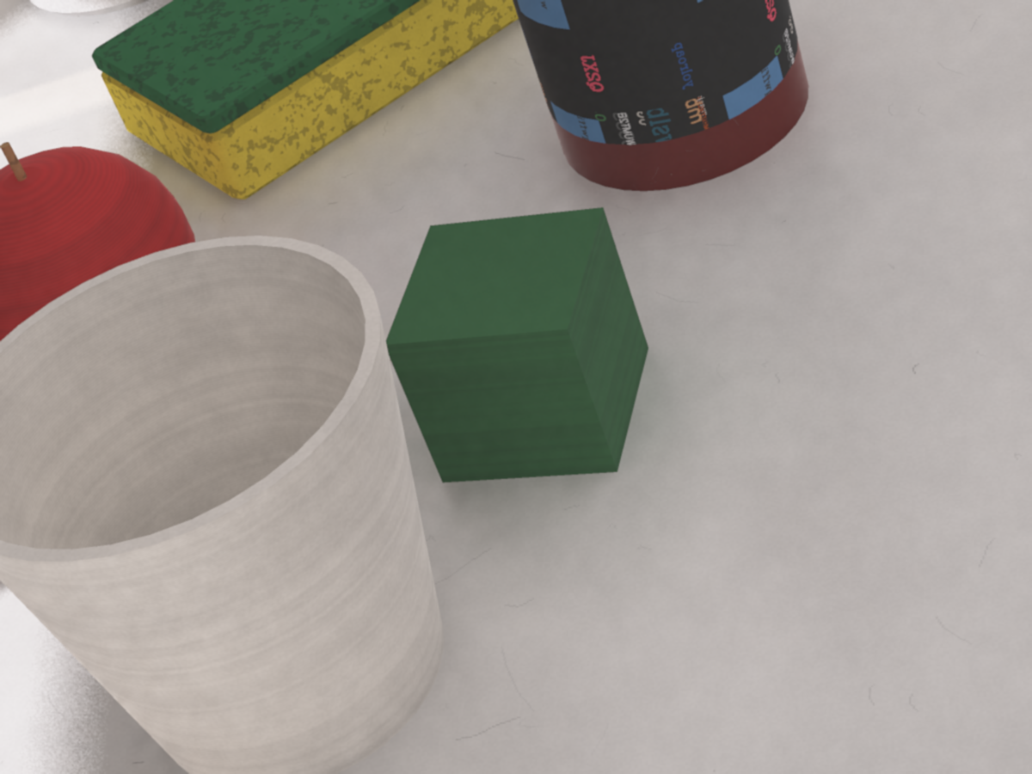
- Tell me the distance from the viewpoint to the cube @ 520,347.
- 18.0 in
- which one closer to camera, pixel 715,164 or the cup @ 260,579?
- the cup @ 260,579
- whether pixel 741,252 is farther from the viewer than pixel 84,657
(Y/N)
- Y
